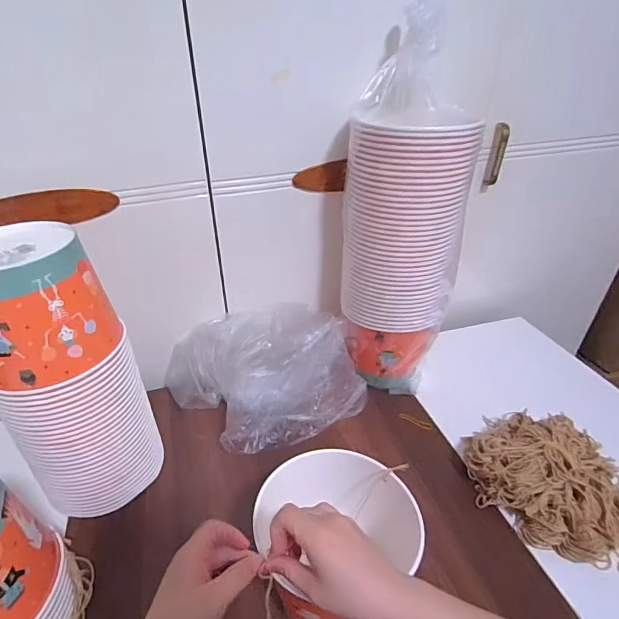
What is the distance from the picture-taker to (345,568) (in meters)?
0.313

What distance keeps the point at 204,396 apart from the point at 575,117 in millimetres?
1112

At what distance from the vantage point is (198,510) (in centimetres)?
57.4

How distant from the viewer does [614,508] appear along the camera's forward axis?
530mm

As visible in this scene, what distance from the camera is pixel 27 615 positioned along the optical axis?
1.278 ft

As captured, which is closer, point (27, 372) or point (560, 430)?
point (27, 372)

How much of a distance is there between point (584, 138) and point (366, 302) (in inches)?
32.90

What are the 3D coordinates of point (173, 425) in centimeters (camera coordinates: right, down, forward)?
(-22.6, 19.3, 68.5)

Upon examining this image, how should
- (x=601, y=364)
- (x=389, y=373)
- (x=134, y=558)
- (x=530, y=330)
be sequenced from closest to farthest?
(x=134, y=558) < (x=389, y=373) < (x=530, y=330) < (x=601, y=364)

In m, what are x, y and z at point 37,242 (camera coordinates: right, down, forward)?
(-0.301, -0.073, 0.460)

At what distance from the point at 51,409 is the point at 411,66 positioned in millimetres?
607

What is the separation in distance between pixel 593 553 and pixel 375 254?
45.2cm

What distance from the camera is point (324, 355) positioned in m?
0.707

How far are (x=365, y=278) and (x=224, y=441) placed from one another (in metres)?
0.326

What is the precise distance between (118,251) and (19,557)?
1.422 feet

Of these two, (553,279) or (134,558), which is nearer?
(134,558)

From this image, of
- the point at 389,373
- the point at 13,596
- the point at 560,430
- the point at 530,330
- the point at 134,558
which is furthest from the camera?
the point at 530,330

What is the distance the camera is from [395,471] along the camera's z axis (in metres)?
0.454

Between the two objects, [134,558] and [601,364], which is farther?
[601,364]

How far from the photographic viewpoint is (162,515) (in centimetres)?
55.9

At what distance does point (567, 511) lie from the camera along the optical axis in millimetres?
529

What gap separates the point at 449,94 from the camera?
2.053 feet

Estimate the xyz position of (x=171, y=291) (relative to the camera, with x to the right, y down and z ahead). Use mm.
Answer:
(-244, -30, 737)
